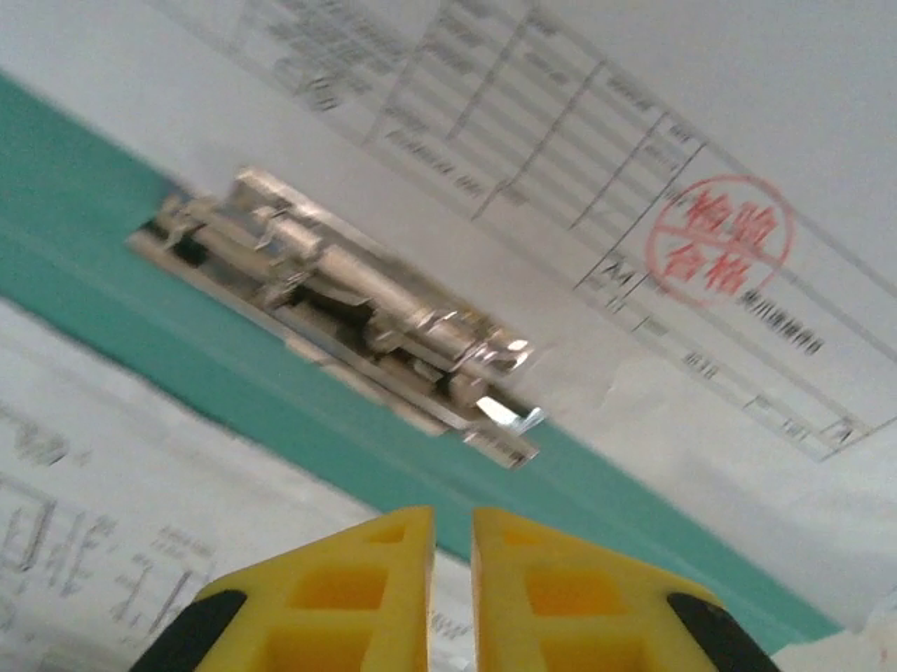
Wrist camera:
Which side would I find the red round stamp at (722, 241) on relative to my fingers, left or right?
right
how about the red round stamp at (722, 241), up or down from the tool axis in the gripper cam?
up
